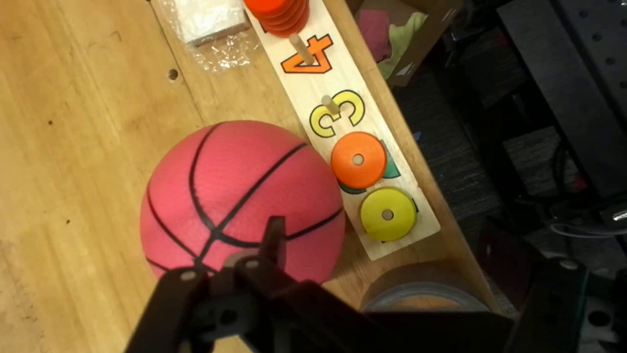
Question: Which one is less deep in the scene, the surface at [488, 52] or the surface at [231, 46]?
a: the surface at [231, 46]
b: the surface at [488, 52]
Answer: a

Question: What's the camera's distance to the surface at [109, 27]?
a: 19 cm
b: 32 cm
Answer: b

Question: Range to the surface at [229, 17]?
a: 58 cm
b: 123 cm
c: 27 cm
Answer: c

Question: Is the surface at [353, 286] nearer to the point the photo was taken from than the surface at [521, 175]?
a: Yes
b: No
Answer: a

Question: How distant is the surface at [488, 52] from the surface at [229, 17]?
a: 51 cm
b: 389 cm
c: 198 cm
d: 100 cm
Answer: d

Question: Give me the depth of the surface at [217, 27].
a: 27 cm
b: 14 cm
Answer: a

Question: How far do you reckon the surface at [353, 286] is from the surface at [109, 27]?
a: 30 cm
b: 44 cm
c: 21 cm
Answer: a

